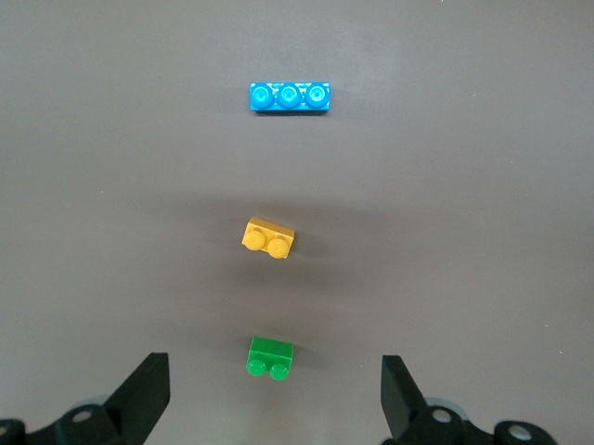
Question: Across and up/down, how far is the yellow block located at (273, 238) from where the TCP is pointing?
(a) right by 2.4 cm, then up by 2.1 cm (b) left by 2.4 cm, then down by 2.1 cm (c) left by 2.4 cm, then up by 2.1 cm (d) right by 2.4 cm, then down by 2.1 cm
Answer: c

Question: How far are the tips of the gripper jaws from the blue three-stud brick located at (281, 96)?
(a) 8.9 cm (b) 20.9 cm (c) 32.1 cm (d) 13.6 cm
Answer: c

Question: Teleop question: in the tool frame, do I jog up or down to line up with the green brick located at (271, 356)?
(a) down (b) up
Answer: a

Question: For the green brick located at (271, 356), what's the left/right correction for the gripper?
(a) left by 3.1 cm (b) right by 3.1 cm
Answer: a

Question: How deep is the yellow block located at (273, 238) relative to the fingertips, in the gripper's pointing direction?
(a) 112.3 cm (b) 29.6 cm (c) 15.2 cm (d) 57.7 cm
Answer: b

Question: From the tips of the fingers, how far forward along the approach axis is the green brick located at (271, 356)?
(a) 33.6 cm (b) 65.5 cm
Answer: a

